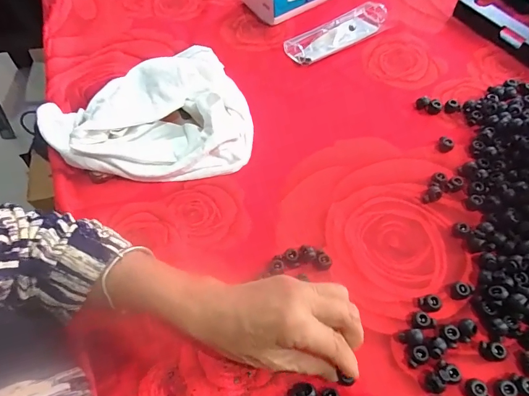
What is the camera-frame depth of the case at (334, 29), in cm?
52.1
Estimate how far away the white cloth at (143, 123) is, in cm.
42.0
